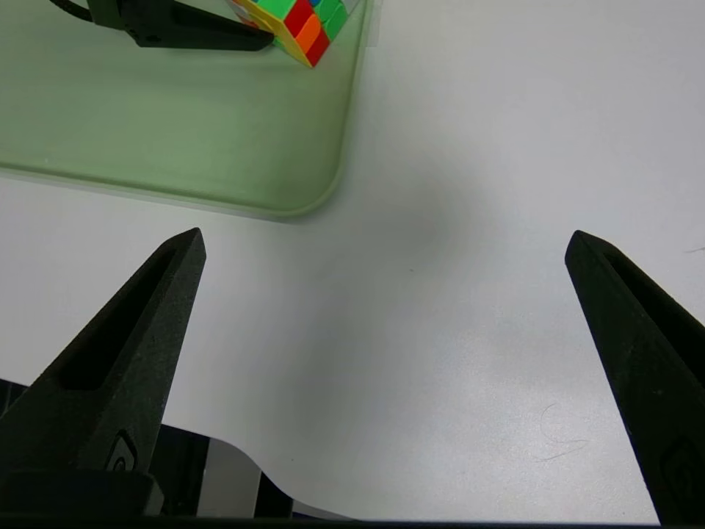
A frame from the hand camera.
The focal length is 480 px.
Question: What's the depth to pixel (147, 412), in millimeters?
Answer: 86 millimeters

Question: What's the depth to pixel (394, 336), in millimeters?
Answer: 277 millimeters

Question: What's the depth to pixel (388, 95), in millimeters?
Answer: 283 millimeters

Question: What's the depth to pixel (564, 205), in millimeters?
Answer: 264 millimeters

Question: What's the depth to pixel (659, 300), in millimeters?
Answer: 87 millimeters

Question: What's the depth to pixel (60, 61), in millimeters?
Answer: 322 millimeters

